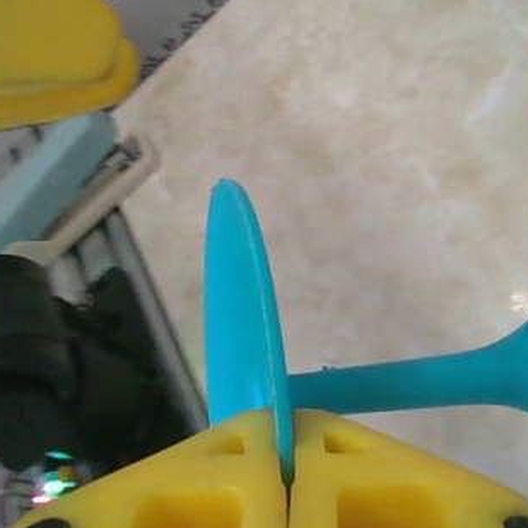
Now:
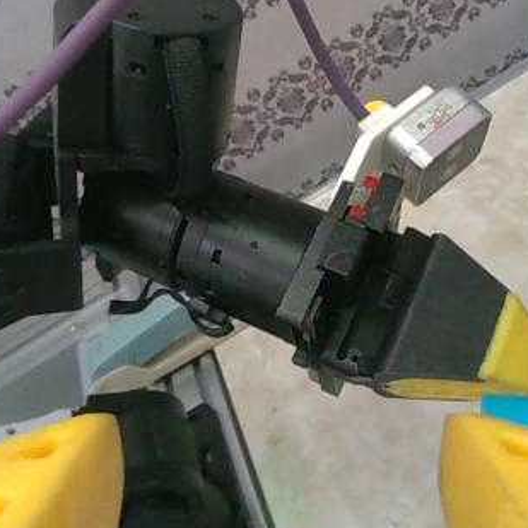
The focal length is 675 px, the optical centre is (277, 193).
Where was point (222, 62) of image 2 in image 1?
moved
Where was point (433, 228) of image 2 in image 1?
[351, 6]
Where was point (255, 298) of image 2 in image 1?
moved
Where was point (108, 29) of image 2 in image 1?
moved
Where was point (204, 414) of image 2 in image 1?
[113, 279]
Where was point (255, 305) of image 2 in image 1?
moved
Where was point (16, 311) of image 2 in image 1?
on the gripper
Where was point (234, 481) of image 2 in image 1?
[149, 346]
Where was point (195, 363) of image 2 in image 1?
[102, 226]
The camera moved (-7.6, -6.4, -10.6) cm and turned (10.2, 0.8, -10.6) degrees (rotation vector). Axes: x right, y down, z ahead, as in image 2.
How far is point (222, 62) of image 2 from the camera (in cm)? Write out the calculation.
Match in image 1: it moved, so can't triangulate
Depth by eye: about 24.5 cm
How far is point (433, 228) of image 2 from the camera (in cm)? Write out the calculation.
Match in image 1: (351, 6)
Lens distortion: small
Corrected for the turn = (351, 6) rotated by (-10.2, -0.8, 10.6) degrees = (361, 145)
Shift in y = 145 - 228 = -83 px
Pixels from centre = 145 - 193 = -48 px
Depth = (focal length * move down - pixels from centre * move ahead) / shift = (675 * (-6.4) - (-48) * (-10.6)) / (-83) = (-4320 - 508.8) / (-83) = -4828.8 / (-83) = 58.2 cm
